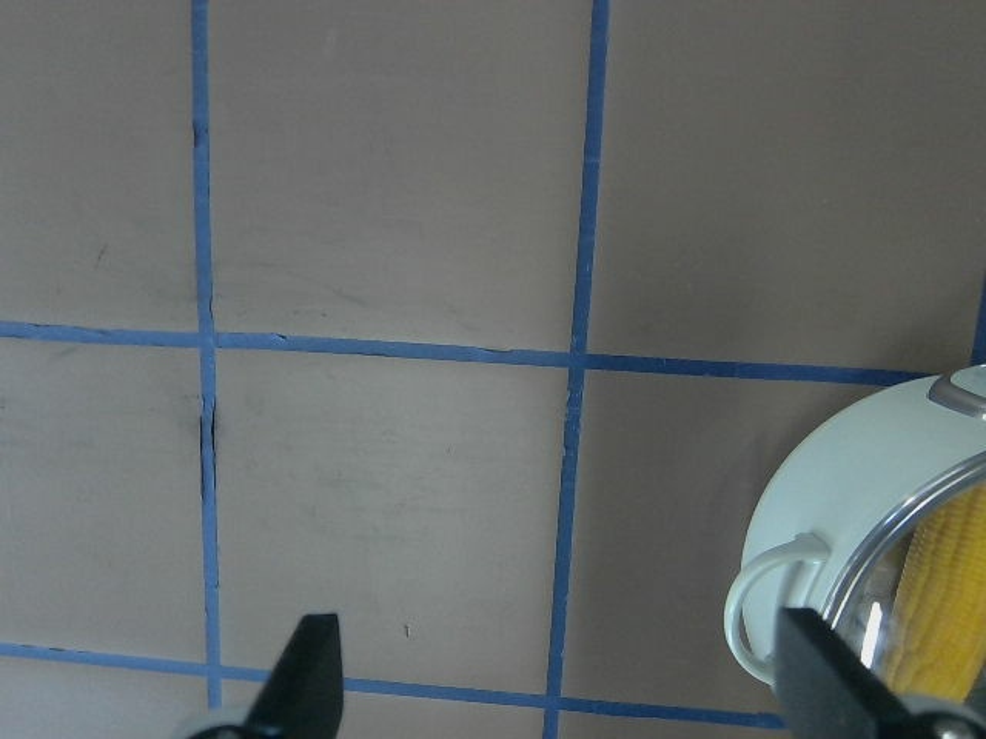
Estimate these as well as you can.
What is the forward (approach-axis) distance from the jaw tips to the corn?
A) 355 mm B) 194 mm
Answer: B
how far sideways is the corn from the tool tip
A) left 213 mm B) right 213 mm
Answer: B
